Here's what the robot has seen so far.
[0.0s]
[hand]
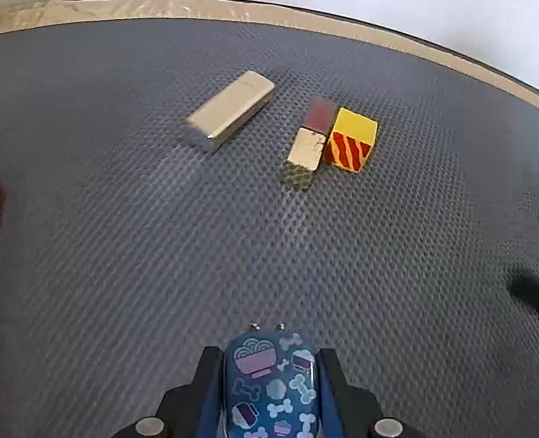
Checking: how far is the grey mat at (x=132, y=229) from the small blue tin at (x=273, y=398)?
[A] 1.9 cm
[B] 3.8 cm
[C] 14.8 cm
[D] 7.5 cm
C
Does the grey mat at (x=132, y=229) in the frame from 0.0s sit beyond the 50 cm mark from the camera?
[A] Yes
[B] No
B
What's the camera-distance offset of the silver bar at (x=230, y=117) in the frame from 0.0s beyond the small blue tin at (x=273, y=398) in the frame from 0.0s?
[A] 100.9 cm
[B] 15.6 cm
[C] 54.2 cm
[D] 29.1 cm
B
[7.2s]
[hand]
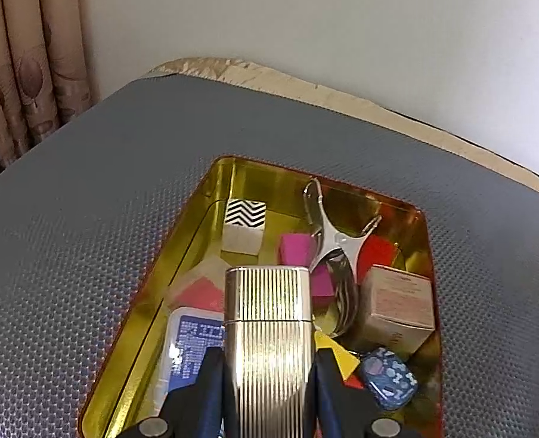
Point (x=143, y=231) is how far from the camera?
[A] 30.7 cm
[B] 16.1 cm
A
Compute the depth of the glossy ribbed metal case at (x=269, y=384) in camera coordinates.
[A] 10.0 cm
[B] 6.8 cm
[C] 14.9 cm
A
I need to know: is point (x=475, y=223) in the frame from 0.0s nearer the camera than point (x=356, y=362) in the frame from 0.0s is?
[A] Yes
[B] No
B
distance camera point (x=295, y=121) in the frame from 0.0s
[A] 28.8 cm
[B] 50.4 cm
A
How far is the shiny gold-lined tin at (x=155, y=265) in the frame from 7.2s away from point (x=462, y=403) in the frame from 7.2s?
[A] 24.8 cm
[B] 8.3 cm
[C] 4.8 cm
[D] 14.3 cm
A
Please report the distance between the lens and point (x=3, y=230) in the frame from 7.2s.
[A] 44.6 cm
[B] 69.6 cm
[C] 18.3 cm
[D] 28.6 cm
D
